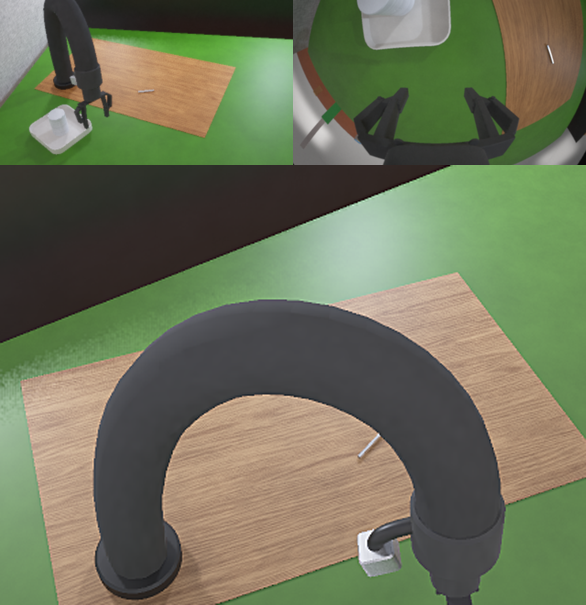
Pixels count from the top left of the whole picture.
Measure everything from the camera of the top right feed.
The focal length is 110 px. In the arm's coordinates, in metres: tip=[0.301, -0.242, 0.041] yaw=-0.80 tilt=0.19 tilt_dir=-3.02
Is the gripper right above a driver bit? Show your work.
Driver bit: at (550, 53)
Where the gripper would land: (441, 68)
Offset right in the image ≈ 0.238 m
Offset up in the image ≈ 0.049 m
Image right, in the arm's axes = (cos(yaw), sin(yaw)) = (cos(-0.80), sin(-0.80)) = (0.697, -0.717)
Image up, in the arm's axes = (-sin(yaw), cos(yaw)) = (0.717, 0.697)
Move = offset right × image right + offset up × image up = 0.238 × (0.697, -0.717) + 0.049 × (0.717, 0.697) = (0.201, -0.136) m
New position = tip + move = (0.301, -0.242) + (0.201, -0.136) = (0.502, -0.378) m
Distance to move = √(0.201² + (-0.136)²) = 0.243 m
Lined up (within 0.02 m)? 0.243 ≥ 0.02, so no
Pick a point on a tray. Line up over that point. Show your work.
Tray: at (424, 9)
Where the gripper would land: (441, 68)
Offset right in the image ≈ -0.025 m
Offset up in the image ≈ 0.097 m
Image right, in the arm's axes = (cos(yaw), sin(yaw)) = (cos(-0.80), sin(-0.80)) = (0.697, -0.717)
Image up, in the arm's axes = (-sin(yaw), cos(yaw)) = (0.717, 0.697)
Move = offset right × image right + offset up × image up = -0.025 × (0.697, -0.717) + 0.097 × (0.717, 0.697) = (0.052, 0.086) m
New position = tip + move = (0.301, -0.242) + (0.052, 0.086) = (0.353, -0.156) m
Distance to move = √(0.052² + 0.086²) = 0.100 m
Already lined up (within 0.02 m)? 0.100 ≥ 0.02, so no
